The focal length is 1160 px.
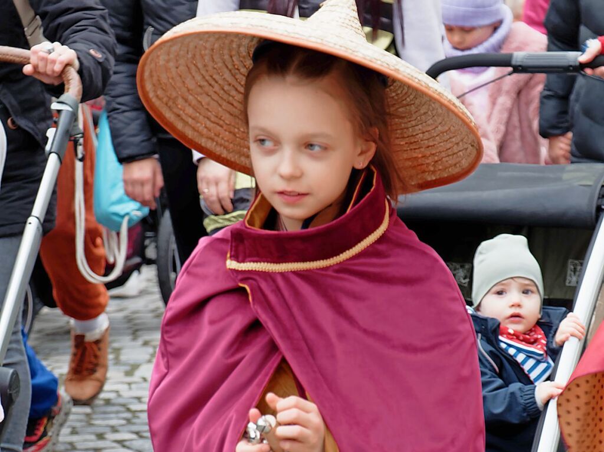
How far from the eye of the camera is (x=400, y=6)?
3641 millimetres

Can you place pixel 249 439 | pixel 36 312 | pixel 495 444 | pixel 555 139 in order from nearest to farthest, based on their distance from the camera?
pixel 249 439, pixel 495 444, pixel 555 139, pixel 36 312

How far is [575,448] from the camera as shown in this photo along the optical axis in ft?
9.12

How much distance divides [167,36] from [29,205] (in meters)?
1.45

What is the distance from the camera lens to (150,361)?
20.3ft

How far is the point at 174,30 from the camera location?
2.44 meters

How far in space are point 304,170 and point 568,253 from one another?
1696 mm

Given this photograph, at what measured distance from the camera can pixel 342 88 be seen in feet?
7.99

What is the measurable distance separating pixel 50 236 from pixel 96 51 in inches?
63.9

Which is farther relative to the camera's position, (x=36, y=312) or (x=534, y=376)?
(x=36, y=312)

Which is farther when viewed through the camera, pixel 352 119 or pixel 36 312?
pixel 36 312

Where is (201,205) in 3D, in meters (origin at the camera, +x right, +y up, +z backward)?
(-0.34, 0.07, -3.94)

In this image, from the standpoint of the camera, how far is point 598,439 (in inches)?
110

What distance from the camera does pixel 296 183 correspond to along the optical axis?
7.79ft

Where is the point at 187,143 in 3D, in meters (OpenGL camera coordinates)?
(-0.28, 0.20, -2.86)

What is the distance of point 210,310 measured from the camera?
8.11ft

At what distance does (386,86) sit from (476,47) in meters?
3.16

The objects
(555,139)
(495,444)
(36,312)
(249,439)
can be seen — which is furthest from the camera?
(36,312)

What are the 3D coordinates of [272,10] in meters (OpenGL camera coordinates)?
(-0.09, 0.66, -3.54)

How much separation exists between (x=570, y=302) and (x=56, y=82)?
5.96 ft

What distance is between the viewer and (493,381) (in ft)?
11.1

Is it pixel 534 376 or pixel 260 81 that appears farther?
pixel 534 376

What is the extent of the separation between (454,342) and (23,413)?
1704 millimetres
